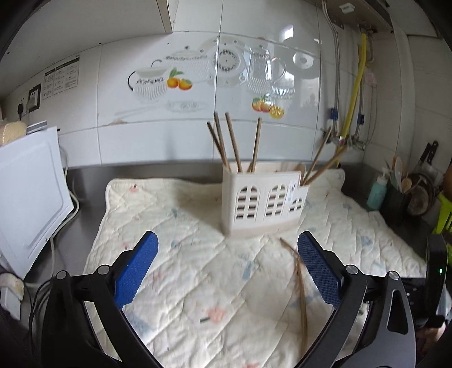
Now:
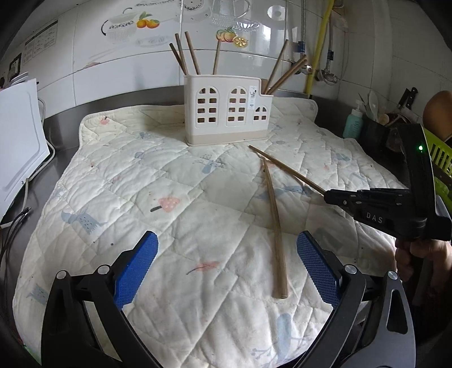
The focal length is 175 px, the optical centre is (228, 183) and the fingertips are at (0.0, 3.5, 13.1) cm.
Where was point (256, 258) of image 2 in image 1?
[287, 359]
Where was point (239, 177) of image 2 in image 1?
[275, 284]
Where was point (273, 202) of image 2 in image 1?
[303, 310]
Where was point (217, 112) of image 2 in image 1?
[256, 209]
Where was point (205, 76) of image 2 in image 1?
[247, 175]
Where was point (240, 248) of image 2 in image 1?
[275, 352]
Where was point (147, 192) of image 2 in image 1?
[193, 301]
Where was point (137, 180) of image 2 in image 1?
[180, 283]
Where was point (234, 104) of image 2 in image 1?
[273, 200]
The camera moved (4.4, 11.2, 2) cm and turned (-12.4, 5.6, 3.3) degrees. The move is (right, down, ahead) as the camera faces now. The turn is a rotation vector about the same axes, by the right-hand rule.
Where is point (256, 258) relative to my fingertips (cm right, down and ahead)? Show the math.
Match in image 1: (287, 359)
Lens distortion: too large to triangulate
Depth by eye ≈ 15.1 cm
Right of the camera ≈ 2.7 cm
Down from the camera ≈ 7.0 cm
Offset = (right, down, depth) − fingertips = (2.7, 7.0, 15.1) − (0.0, 3.5, 13.1) = (2.7, 3.5, 2.0) cm
Between the fingers? no
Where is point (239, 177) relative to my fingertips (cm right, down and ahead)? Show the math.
Match in image 1: (275, 284)
Lens distortion: too large to triangulate
Depth by eye ≈ 25.7 cm
Right of the camera = (x − centre x) × depth ÷ focal length = (239 − 228) × 25.7 ÷ 175 = 1.6 cm
Down from the camera = (y − centre y) × depth ÷ focal length = (177 − 183) × 25.7 ÷ 175 = -0.9 cm
Offset = (right, down, depth) − fingertips = (1.6, -0.9, 25.7) − (0.0, 3.5, 13.1) = (1.6, -4.4, 12.6) cm
Between the fingers? no
